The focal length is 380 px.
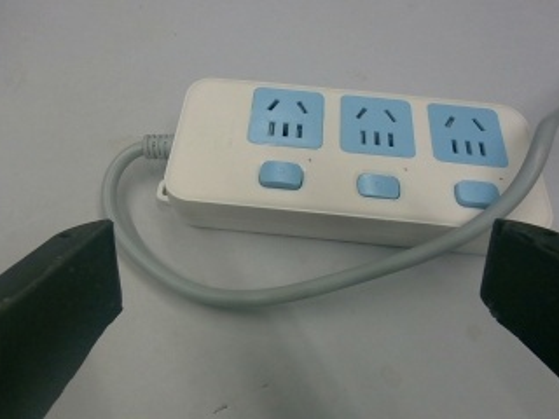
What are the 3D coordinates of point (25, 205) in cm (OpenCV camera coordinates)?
(-12.6, -0.2, 18.2)

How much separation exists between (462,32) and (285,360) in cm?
23.4

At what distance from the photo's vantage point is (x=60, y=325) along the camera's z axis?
0.228 feet

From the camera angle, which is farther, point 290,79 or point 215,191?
point 290,79

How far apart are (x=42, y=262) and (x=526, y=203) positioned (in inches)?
6.86

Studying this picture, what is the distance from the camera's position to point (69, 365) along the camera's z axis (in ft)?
0.237

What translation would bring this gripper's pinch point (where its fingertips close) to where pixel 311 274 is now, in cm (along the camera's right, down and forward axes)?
(1.0, 2.1, 6.0)

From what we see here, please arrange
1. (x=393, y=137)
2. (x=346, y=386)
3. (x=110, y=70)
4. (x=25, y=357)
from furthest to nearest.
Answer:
(x=110, y=70) → (x=393, y=137) → (x=346, y=386) → (x=25, y=357)

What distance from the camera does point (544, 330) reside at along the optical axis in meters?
0.080

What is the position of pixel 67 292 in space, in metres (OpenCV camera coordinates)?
(-0.041, 0.016, 0.071)

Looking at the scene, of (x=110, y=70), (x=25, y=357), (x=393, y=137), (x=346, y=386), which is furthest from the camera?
(x=110, y=70)

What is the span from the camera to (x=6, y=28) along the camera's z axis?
238 millimetres

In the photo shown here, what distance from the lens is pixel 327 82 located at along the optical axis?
0.745ft

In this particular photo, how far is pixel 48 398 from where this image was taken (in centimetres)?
6.7

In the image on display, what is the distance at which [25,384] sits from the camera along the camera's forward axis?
0.201 ft

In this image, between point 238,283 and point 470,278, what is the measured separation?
0.348 ft

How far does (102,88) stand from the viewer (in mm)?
219

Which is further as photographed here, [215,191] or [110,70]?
[110,70]

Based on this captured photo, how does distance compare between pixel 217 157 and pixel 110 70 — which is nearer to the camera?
pixel 217 157

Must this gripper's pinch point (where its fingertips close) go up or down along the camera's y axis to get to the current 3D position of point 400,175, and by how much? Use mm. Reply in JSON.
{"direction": "up", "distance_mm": 23}

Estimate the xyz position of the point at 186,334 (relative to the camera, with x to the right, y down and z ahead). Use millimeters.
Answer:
(-40, 53, 159)

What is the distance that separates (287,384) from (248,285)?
4.4 centimetres

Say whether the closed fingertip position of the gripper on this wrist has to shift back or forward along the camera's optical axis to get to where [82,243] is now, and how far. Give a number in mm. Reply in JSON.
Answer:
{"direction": "back", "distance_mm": 36}

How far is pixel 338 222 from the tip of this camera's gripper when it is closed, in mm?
53

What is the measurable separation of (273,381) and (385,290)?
6.3 centimetres

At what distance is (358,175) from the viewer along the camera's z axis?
164 millimetres

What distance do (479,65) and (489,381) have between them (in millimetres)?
184
